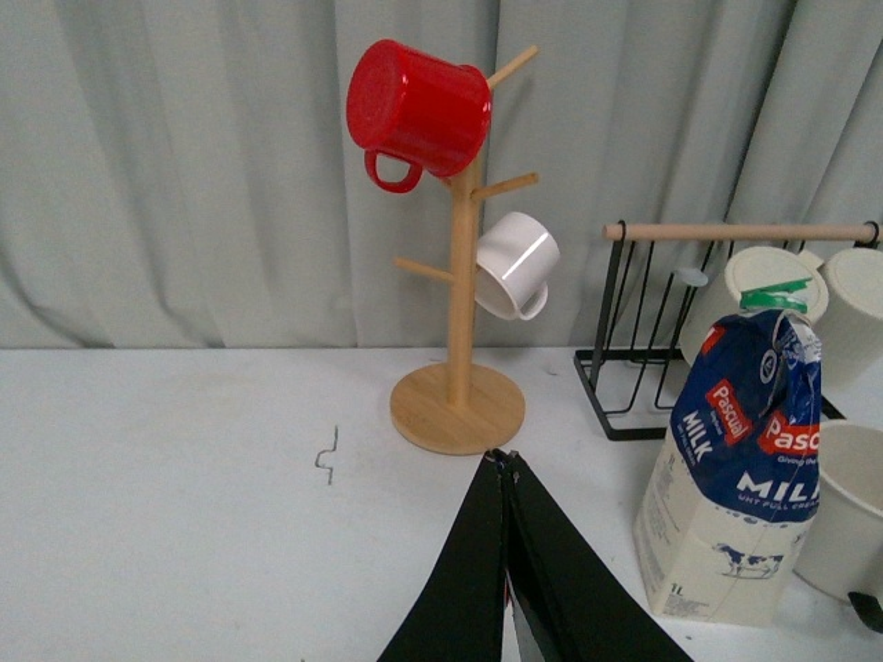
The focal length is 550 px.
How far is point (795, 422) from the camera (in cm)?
24.5
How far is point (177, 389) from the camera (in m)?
0.538
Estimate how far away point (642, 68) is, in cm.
44.8
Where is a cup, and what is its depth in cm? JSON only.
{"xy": [849, 510], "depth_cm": 32.8}
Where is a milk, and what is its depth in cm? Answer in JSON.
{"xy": [731, 475], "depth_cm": 27.4}
